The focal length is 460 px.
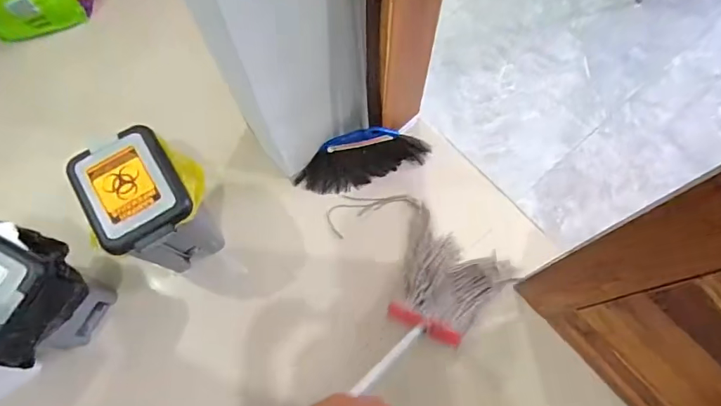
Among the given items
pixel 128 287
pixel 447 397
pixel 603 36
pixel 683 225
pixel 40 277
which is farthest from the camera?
pixel 603 36

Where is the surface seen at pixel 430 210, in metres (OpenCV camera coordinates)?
(0.201, 0.021, 1.313)

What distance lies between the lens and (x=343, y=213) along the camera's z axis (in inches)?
49.77

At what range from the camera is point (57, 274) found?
91.5 cm

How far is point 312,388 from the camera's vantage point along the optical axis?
1171 millimetres

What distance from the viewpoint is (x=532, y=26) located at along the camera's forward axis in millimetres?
1517

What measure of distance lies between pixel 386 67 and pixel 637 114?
83.9 cm

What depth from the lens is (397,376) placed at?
3.615 ft

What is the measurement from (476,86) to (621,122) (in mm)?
422

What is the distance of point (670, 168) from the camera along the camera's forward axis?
1199 millimetres

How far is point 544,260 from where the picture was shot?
122.0cm

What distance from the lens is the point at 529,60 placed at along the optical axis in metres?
1.39

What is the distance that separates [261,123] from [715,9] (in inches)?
58.16

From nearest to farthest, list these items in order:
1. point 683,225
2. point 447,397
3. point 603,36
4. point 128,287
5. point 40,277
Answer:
point 683,225, point 40,277, point 447,397, point 128,287, point 603,36

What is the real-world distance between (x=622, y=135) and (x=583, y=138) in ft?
0.33

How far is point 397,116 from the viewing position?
1.20 metres

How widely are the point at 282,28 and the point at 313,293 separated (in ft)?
2.19

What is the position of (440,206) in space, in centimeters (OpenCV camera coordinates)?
(22.8, 1.1, 130.9)

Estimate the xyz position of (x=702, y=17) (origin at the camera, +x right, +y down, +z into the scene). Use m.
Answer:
(1.086, -0.591, 1.453)

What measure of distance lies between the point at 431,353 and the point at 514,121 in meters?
0.71

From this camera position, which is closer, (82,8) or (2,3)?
(2,3)

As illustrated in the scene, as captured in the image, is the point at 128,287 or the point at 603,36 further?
the point at 603,36

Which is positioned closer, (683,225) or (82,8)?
(683,225)
